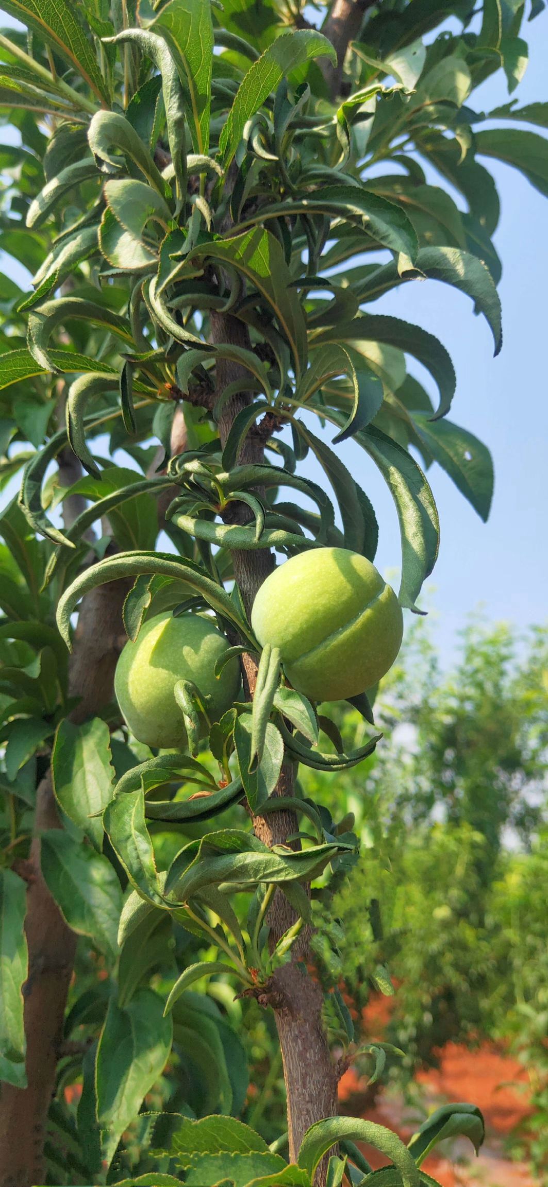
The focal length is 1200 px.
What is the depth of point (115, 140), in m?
0.420
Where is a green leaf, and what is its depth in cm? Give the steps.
Position in the image: (150, 566)
Edge pixels: (74, 583), (226, 592)
Span in the image = √((226 - 74)² + (592 - 583)²) = 152 px
Actual span ≈ 4.9 cm
Depth = focal length × actual span / span in the image = 1200 × 4.9 / 152 = 38.7 cm
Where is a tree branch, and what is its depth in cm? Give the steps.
Position in the image: (276, 829)
Edge pixels: (222, 318), (317, 1179)
Span in the image = √((317 - 222)² + (1179 - 318)²) = 866 px
Actual span ≈ 26.8 cm
Depth = focal length × actual span / span in the image = 1200 × 26.8 / 866 = 37.1 cm
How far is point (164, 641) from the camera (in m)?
0.424
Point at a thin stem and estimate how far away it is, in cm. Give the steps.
Position in the image: (261, 919)
Edge pixels: (257, 963), (271, 882)
Span in the image = √((271 - 257)² + (963 - 882)²) = 82 px
Actual span ≈ 2.5 cm
Depth = focal length × actual span / span in the image = 1200 × 2.5 / 82 = 36.6 cm
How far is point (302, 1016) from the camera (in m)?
0.370
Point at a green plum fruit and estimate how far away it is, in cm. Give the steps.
Position in the image: (329, 622)
Edge pixels: (286, 560), (371, 685)
Span in the image = √((371 - 286)² + (685 - 560)²) = 151 px
Actual span ≈ 4.6 cm
Depth = focal length × actual span / span in the image = 1200 × 4.6 / 151 = 36.6 cm
